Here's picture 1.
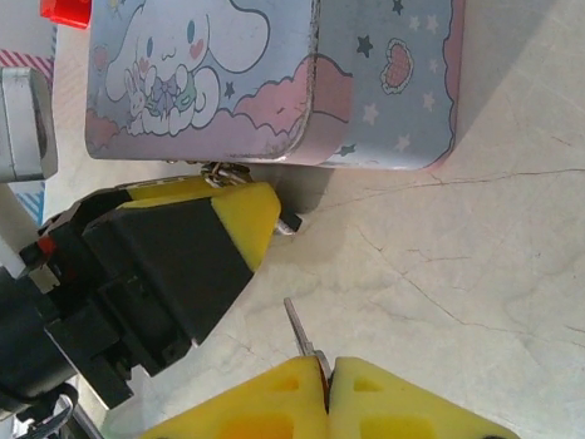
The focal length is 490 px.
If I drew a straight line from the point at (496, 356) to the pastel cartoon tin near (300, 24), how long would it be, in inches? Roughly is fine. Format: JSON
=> {"estimate_in": 5}
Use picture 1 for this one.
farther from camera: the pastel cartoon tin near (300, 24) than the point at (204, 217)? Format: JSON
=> {"estimate": false}
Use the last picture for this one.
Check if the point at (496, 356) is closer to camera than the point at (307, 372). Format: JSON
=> {"estimate": false}
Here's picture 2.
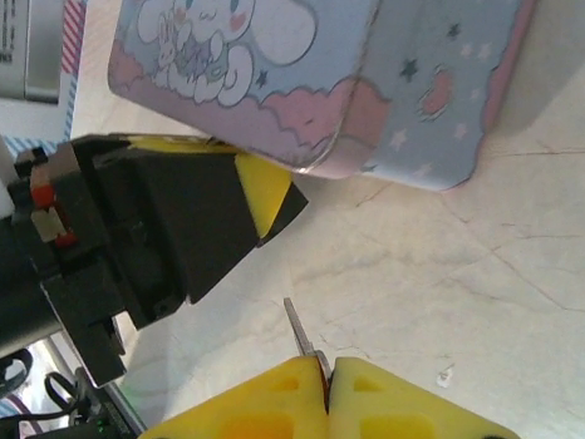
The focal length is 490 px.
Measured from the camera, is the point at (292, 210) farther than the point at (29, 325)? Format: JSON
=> {"estimate": true}
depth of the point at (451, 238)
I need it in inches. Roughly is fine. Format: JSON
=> {"estimate_in": 7}
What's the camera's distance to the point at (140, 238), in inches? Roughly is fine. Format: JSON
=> {"estimate_in": 7}
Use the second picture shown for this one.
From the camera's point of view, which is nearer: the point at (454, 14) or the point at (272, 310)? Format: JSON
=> {"estimate": "point at (454, 14)"}
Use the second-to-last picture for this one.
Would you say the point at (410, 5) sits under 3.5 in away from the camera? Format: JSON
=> {"estimate": false}
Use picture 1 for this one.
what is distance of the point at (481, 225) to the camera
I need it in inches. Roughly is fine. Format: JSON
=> {"estimate_in": 7}
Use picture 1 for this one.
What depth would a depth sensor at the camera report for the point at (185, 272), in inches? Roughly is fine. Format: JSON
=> {"estimate_in": 7}
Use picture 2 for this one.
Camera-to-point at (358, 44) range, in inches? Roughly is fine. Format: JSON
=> {"estimate_in": 5}
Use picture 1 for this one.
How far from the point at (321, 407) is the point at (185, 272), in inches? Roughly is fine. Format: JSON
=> {"estimate_in": 5}
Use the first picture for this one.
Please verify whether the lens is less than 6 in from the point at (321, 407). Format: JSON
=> {"estimate": true}
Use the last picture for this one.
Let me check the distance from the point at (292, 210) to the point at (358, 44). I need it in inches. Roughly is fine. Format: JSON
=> {"estimate_in": 4}
